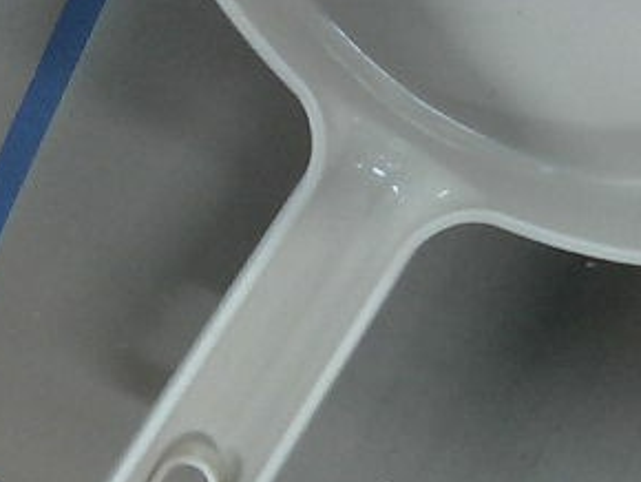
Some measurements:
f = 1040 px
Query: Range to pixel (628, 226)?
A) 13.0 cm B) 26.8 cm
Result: B
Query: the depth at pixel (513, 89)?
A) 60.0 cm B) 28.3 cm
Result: B
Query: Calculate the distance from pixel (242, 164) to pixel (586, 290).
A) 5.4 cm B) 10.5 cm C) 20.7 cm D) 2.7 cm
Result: B
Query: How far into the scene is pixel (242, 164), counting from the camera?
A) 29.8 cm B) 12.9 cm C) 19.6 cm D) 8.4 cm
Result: A
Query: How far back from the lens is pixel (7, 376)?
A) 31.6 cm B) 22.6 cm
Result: A
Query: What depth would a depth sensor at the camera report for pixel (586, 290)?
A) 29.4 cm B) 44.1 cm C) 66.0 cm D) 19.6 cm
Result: A
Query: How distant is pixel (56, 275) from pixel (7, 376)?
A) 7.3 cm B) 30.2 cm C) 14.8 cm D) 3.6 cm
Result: D
